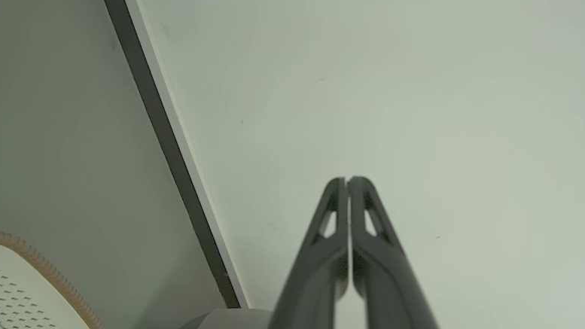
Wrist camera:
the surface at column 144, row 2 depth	70.5 cm.
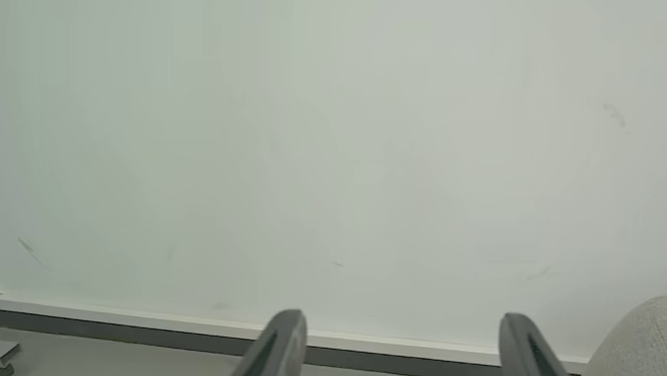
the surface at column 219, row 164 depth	74.7 cm.
